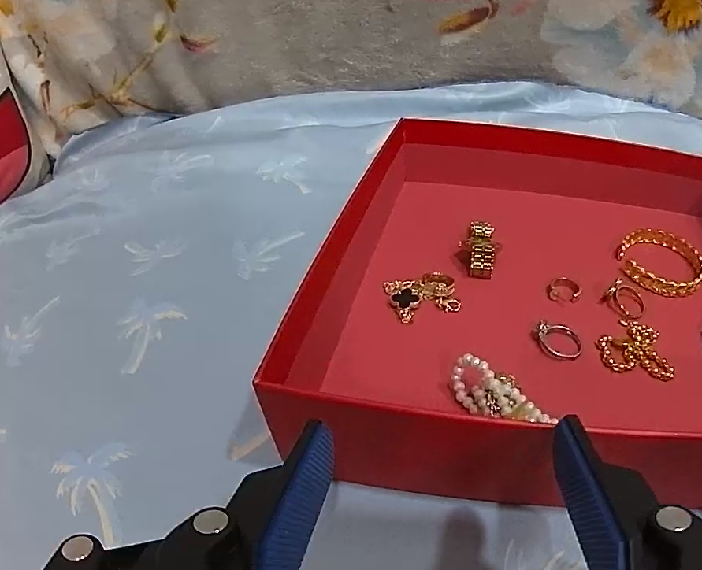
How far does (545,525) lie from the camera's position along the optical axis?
141 mm

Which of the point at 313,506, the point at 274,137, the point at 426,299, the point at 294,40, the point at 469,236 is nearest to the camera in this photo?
the point at 313,506

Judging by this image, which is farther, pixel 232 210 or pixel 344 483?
pixel 232 210

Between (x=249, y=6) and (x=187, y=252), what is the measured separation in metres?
0.256

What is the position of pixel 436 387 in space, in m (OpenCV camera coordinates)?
(0.035, 0.043, 0.198)

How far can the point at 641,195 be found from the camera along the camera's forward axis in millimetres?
296

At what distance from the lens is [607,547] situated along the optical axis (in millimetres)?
65

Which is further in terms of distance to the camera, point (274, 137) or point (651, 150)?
point (274, 137)

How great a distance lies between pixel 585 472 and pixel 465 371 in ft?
0.330

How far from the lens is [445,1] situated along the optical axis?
370mm

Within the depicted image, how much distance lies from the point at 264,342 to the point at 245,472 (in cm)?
7.2

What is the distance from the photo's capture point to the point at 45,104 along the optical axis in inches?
18.50

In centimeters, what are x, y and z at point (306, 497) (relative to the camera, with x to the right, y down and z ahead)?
(-1.1, 4.4, 9.4)

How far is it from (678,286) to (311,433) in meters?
0.222

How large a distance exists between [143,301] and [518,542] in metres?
0.225

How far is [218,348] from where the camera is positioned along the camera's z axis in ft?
0.742

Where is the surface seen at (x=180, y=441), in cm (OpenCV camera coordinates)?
(-7.2, 6.2, 18.3)

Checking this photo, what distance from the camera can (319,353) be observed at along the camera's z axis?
0.195 m

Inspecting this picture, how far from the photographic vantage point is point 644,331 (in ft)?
0.675

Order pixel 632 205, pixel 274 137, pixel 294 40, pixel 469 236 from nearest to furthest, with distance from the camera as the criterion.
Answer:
pixel 469 236 → pixel 632 205 → pixel 274 137 → pixel 294 40

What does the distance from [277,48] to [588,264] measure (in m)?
0.346

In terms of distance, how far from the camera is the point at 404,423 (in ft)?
0.433

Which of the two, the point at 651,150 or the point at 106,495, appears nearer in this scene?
the point at 106,495
